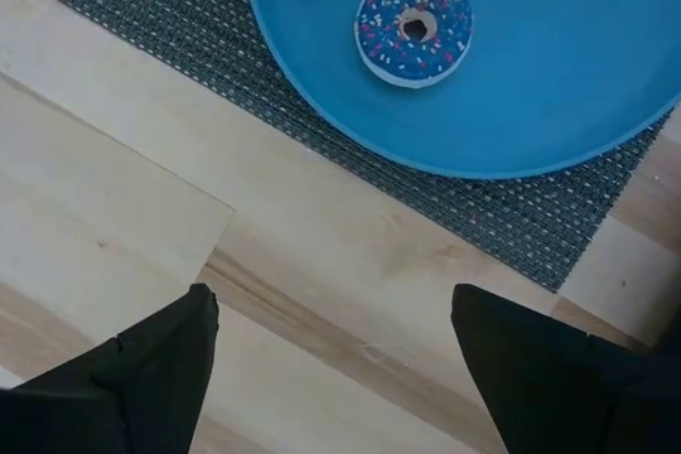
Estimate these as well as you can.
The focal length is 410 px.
Sideways distance, fingertips to the round blue plate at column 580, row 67?
right: 0.113 m

How far is the tiny purple donut from my fingertips?
0.125 m

How far does the hand have to reach forward to get level with the round blue plate?
0.096 m

